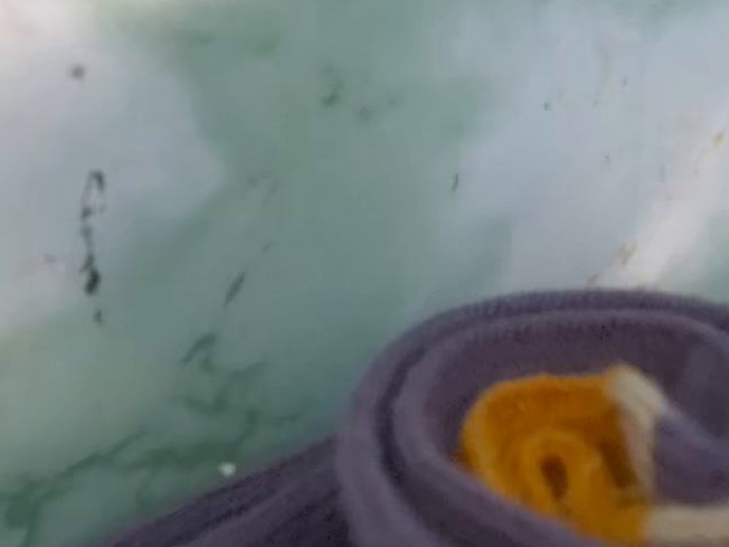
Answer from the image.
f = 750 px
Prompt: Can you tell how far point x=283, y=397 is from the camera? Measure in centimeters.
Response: 9.3 cm

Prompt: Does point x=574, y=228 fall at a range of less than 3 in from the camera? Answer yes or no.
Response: no

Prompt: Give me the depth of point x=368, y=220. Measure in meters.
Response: 0.095 m

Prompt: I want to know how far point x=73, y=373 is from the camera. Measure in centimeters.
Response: 8.1 cm

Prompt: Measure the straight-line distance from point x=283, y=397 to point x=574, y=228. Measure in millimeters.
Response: 49 mm

